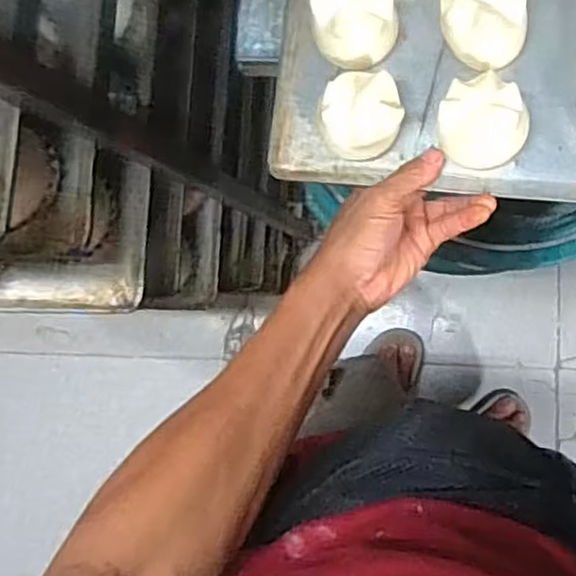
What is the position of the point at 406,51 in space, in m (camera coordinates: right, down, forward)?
(0.091, -0.181, 0.504)

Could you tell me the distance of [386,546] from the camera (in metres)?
0.395

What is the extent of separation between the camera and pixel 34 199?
60.2 cm

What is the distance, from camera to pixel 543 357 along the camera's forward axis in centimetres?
124.9

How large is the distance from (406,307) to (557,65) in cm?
86.5

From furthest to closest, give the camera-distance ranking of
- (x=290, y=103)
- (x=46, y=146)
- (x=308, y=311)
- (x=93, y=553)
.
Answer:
1. (x=46, y=146)
2. (x=290, y=103)
3. (x=308, y=311)
4. (x=93, y=553)

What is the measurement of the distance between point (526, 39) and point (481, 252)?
0.308m

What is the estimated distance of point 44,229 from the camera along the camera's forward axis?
0.634 metres

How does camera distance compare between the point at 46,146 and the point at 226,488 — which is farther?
the point at 46,146

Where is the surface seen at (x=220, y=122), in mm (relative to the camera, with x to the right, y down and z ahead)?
(-78, -218, 920)

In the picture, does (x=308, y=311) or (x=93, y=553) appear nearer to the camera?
(x=93, y=553)

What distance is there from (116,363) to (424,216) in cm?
106.5

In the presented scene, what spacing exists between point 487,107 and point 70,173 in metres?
0.356

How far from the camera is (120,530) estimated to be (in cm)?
39.1

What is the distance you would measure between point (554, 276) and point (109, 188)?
84.8cm

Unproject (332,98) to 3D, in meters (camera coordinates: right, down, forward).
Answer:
(0.033, -0.133, 0.473)

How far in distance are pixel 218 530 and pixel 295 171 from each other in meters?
0.242

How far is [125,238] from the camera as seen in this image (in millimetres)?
720

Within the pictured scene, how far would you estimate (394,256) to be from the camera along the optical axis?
1.622 feet

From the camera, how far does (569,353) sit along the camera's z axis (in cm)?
123.4

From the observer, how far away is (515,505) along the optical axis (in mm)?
452

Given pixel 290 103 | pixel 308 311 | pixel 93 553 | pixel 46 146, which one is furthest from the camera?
pixel 46 146

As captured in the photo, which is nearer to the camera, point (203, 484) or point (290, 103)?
point (203, 484)
